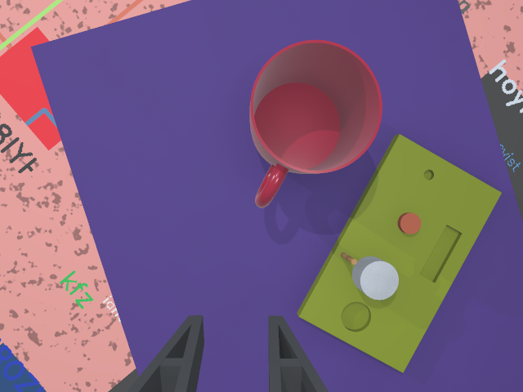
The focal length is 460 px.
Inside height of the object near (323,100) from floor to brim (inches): 4
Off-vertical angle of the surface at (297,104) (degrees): 90
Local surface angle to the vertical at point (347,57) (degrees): 1
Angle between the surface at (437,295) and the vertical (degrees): 90
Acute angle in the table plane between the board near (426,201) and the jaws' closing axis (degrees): 61
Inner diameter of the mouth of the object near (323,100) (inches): 3
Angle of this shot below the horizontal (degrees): 87
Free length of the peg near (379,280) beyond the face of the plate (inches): 1
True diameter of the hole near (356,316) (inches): 1
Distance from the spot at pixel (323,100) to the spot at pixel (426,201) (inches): 5
